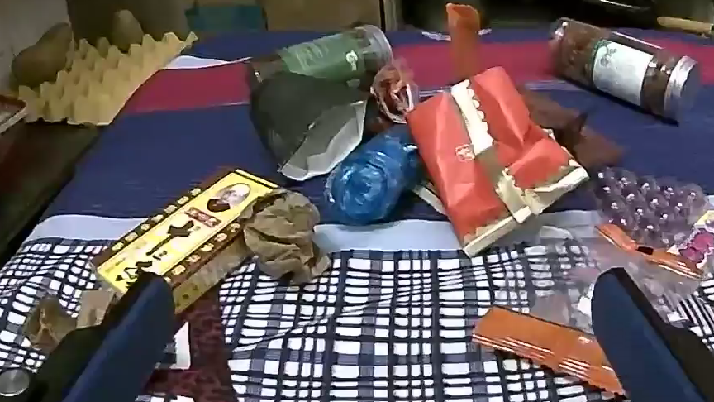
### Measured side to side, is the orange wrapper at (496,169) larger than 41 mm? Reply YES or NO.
YES

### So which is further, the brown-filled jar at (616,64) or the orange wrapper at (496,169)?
the brown-filled jar

